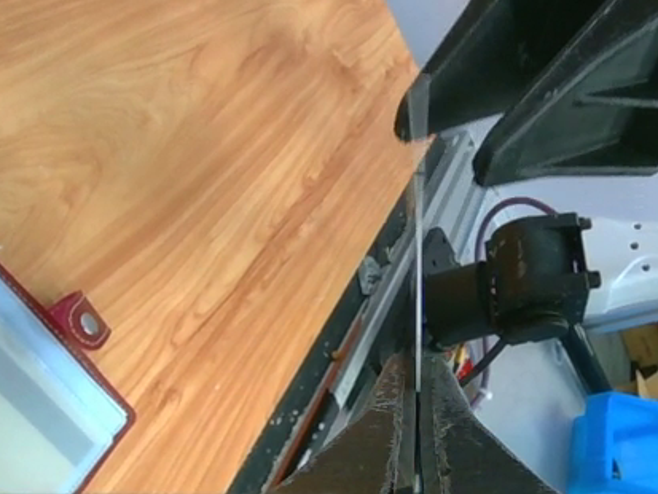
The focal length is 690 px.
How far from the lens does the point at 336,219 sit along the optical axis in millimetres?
521

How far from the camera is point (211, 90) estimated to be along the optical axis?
44.5cm

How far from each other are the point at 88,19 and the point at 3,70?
6.7cm

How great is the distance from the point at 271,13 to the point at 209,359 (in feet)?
0.908

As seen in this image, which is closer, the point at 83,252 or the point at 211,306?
the point at 83,252

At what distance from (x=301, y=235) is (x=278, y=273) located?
0.045 metres

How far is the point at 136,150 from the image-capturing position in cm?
38.1

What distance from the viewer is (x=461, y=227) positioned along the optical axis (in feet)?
2.323

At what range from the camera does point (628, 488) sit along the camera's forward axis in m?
0.709

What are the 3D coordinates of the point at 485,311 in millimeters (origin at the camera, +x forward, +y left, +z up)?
(534, -124, -51)

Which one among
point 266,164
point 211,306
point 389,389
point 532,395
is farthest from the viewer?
point 532,395

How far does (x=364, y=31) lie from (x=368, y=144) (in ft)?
0.412

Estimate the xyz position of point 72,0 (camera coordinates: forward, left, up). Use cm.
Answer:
(37.6, 12.8, 12.4)

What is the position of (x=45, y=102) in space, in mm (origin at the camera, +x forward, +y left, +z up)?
(343, 129, 66)

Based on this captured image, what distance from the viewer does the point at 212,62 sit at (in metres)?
0.455

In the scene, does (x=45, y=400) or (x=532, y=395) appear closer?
(x=45, y=400)

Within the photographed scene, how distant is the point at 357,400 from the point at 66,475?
228 mm

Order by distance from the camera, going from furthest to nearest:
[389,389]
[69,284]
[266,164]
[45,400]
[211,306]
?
[266,164] > [211,306] > [69,284] > [45,400] > [389,389]

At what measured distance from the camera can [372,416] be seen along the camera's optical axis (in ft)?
0.341

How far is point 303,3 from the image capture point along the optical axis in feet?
1.876

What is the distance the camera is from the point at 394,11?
0.752 meters

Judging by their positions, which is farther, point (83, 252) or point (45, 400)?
point (83, 252)

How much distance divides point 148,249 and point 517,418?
470 millimetres
